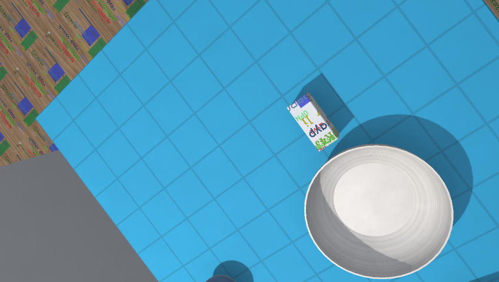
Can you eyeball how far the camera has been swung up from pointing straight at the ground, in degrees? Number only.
19
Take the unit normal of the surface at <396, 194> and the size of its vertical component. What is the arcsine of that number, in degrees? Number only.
90
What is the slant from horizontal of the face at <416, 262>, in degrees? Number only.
82
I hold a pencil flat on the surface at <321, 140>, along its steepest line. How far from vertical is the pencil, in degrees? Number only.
90
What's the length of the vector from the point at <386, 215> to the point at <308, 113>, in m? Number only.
0.16
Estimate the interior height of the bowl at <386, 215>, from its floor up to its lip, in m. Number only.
0.05
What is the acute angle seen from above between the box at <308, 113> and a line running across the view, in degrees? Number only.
52
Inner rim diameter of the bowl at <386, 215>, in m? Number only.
0.15
